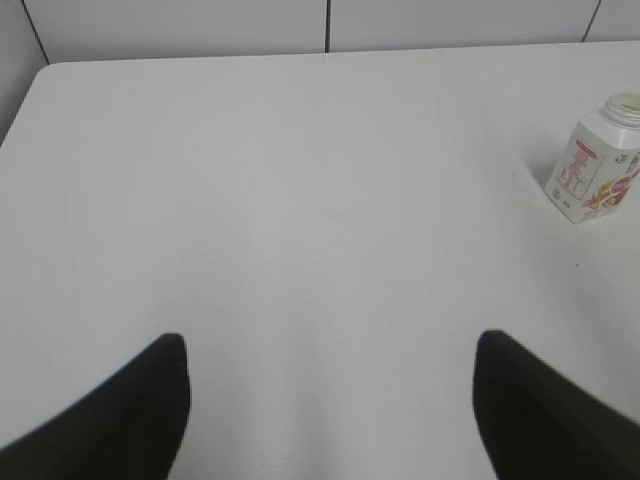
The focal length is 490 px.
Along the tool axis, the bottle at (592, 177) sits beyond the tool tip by 11.7in.
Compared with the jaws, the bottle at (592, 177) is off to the right.
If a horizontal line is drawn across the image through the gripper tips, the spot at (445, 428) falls below it.
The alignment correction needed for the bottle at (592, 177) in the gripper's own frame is 8.6in to the right and 1.4in down.
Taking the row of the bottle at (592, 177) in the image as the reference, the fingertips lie below it.
